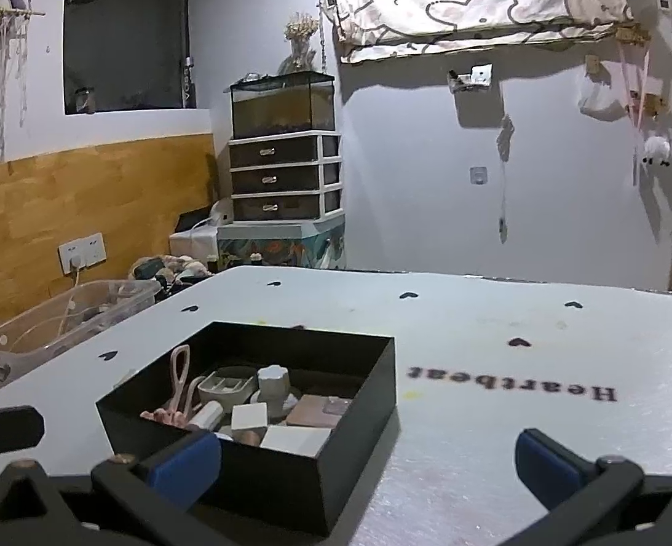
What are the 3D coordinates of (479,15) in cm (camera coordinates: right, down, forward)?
(42.8, -82.2, 122.1)

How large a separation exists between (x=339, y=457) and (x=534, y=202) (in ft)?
4.256

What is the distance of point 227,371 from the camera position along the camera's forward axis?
0.466 meters

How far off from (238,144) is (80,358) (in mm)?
1063

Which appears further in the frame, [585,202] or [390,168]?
[390,168]

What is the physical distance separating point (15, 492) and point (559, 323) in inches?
24.32

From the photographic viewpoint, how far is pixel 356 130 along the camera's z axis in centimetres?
154.3

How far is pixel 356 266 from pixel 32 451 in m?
1.374

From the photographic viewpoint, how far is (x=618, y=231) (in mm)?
1253

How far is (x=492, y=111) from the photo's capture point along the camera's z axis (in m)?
1.336

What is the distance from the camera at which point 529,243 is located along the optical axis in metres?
1.392

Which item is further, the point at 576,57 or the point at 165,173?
the point at 165,173

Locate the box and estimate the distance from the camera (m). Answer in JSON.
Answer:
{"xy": [380, 379], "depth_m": 0.362}

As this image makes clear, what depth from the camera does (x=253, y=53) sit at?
1592mm

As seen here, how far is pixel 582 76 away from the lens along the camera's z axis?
3.854 feet

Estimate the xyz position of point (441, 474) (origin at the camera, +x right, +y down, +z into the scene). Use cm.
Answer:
(7.9, 15.2, 31.5)

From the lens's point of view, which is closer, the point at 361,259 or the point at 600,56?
the point at 600,56

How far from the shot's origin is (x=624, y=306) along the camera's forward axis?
1.960ft
